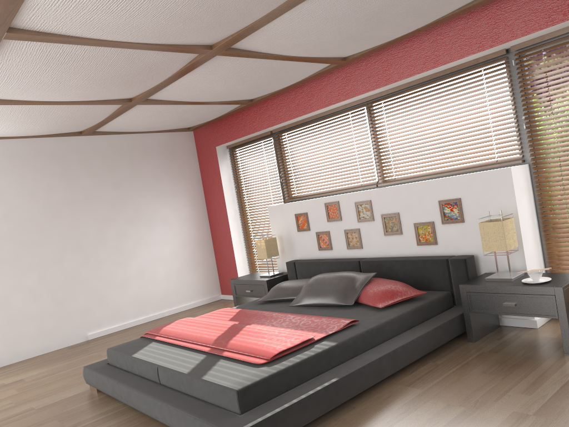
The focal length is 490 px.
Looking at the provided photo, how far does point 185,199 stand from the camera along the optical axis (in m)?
6.81

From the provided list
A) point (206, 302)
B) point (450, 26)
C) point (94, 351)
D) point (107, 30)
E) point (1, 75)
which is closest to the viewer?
point (107, 30)

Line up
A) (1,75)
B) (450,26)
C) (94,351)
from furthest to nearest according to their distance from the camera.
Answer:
(94,351) > (450,26) > (1,75)

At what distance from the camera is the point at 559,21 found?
3324 mm

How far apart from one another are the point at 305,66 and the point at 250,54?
77 cm

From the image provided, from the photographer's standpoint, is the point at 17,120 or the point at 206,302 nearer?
the point at 17,120

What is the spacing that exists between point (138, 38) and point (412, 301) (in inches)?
105

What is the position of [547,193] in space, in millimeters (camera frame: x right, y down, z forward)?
(1986, -149, 3719)

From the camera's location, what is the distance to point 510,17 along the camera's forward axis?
11.7 ft

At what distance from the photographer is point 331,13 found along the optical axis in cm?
308

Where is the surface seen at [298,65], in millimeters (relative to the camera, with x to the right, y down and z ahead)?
(117, -1273, 4237)

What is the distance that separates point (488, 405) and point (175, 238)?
15.9 feet

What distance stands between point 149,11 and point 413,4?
169 centimetres

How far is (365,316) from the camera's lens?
3573 mm

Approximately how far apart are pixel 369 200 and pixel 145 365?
245cm

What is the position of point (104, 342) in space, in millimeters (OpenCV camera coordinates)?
(-2029, 1454, 5546)

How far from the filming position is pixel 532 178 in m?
3.80

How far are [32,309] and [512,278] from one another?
16.0ft

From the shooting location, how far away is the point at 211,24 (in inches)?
115

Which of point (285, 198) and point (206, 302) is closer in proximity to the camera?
point (285, 198)

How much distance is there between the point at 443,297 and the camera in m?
3.82

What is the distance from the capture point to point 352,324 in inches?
134

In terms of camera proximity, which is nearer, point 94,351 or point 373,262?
point 373,262
